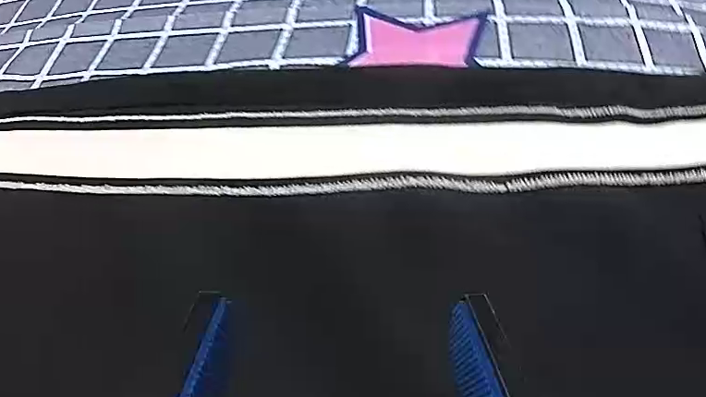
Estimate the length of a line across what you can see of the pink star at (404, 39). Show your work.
Actual size ≈ 6.9 cm
Edge pixels: (358, 37), (476, 43)
Apparent size = √((476 - 358)² + (43 - 37)²) = 118 px
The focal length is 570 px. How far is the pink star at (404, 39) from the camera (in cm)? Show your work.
Depth = focal length × actual size / apparent size = 570 × 6.9 / 118 = 33.3 cm
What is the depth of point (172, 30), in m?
0.368
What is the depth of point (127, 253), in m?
0.230
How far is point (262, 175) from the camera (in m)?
0.253
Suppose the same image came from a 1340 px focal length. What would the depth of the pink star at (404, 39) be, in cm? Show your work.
Depth = focal length × actual size / apparent size = 1340 × 6.9 / 118 = 78.4 cm
